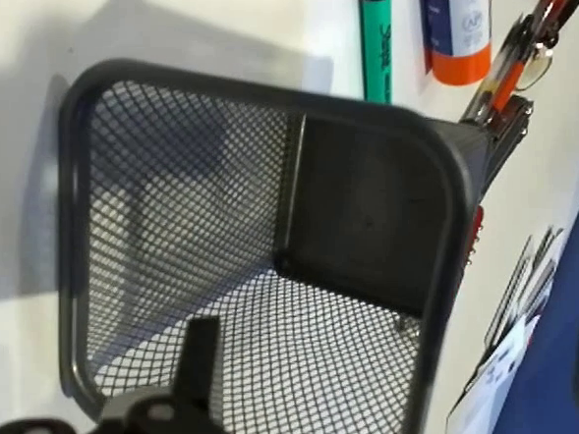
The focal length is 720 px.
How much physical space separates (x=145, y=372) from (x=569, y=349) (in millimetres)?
675

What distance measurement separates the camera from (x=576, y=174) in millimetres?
753

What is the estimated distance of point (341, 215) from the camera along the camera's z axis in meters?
0.265

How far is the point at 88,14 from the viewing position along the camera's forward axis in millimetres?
174

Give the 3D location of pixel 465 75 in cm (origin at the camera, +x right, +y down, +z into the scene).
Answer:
(8.2, -6.6, 34.5)

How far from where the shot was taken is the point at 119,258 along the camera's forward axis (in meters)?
0.204

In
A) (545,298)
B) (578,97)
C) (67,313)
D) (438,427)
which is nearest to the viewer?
(67,313)

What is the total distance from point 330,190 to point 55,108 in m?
0.118

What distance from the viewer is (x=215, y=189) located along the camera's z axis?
23.4 centimetres

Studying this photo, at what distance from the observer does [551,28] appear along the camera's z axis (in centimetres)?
47.5

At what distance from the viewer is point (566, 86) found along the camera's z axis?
1.962 feet

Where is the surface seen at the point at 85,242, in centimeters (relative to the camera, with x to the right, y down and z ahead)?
(-5.3, 0.7, 18.6)

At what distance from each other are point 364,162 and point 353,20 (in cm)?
6.2

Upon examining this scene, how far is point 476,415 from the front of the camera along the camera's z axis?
0.674 meters

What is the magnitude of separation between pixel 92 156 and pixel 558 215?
63.9cm

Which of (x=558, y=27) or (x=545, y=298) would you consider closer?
(x=558, y=27)

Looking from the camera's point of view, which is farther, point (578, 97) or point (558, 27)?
point (578, 97)

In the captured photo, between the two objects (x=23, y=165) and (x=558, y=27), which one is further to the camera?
(x=558, y=27)

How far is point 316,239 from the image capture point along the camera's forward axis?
273 millimetres

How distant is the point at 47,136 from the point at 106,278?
0.156 ft

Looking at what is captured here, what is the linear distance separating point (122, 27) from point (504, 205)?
0.416 m

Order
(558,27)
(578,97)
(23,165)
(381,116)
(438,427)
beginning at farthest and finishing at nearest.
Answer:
1. (578,97)
2. (438,427)
3. (558,27)
4. (23,165)
5. (381,116)

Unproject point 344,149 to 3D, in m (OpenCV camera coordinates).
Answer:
(0.019, -0.024, 0.258)
